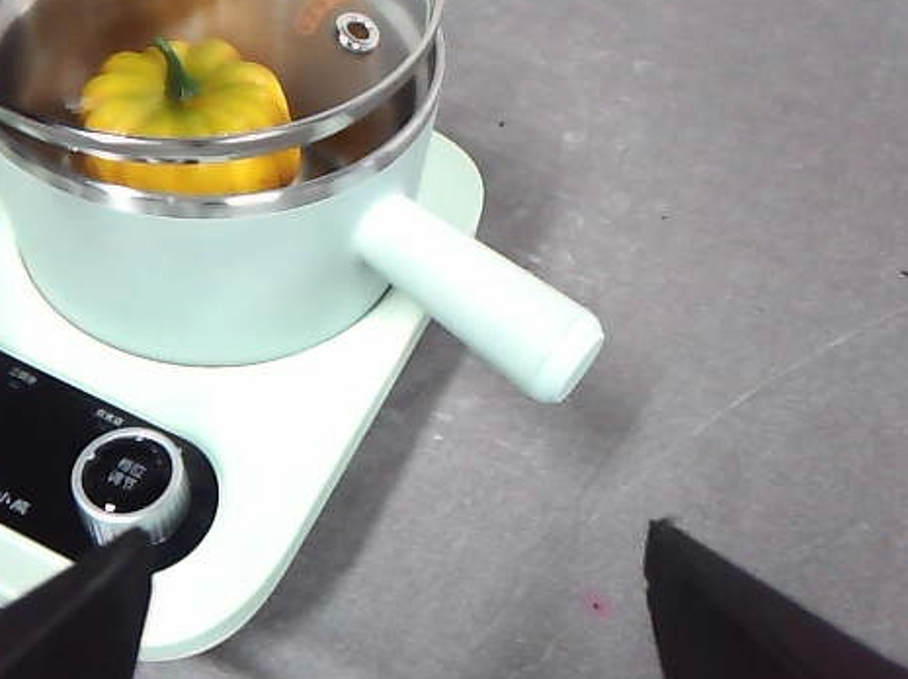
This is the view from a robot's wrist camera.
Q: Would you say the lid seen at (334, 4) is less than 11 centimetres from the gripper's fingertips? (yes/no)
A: no
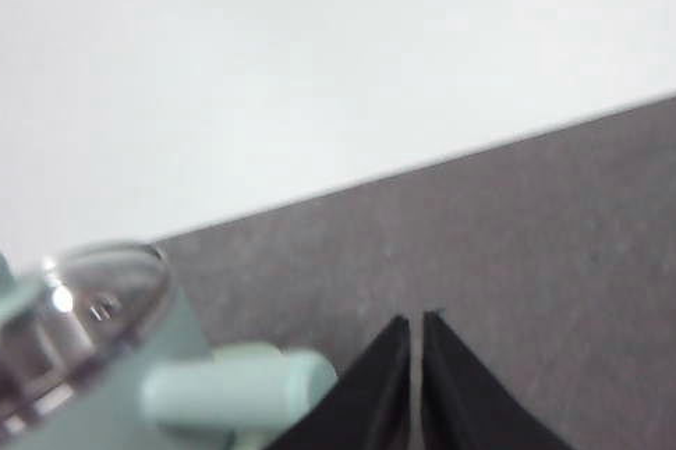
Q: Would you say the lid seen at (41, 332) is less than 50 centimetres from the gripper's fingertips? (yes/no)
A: yes
